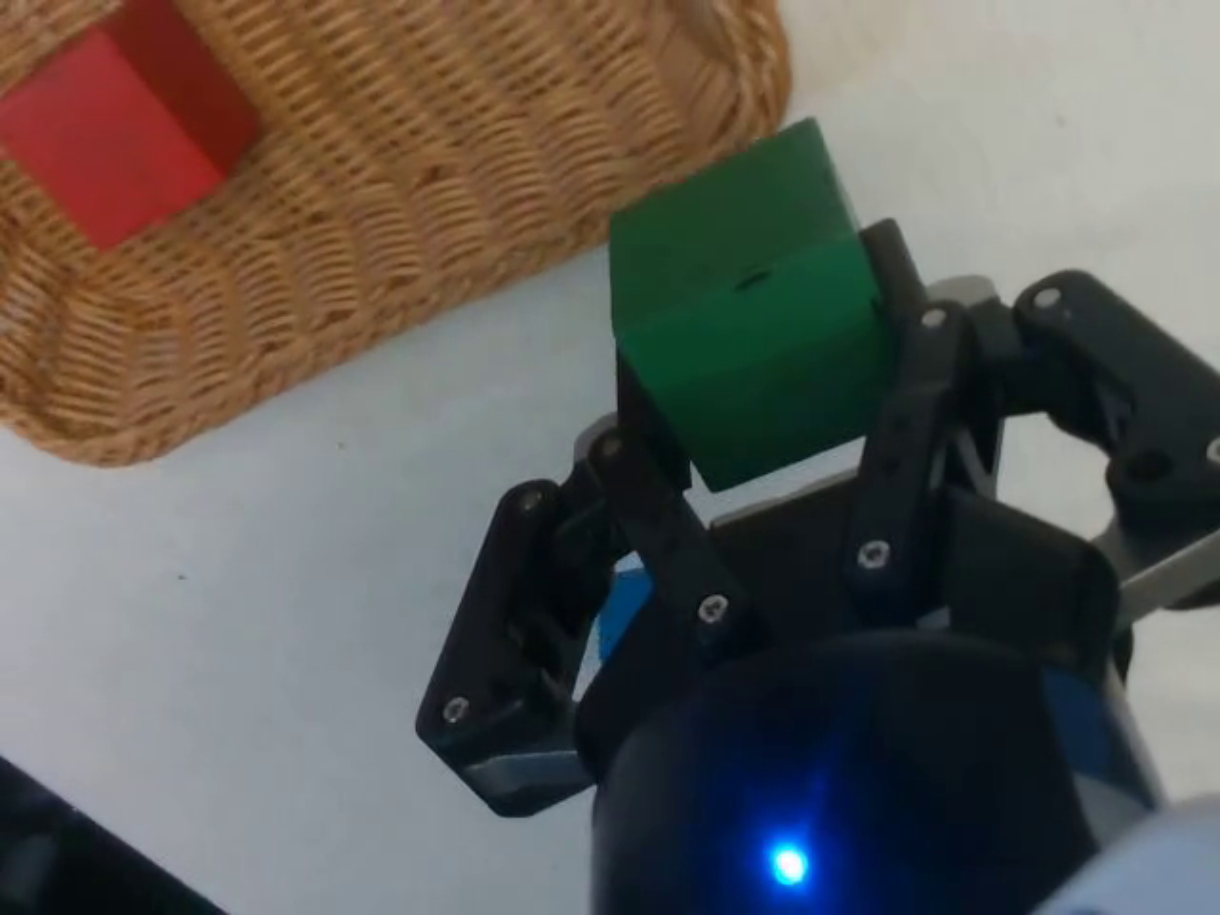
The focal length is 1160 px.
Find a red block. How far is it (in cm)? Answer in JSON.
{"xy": [134, 122], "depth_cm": 32.9}
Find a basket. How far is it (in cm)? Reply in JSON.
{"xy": [454, 143], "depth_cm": 38.8}
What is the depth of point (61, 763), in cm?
62.4
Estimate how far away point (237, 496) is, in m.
0.505
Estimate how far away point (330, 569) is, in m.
0.531
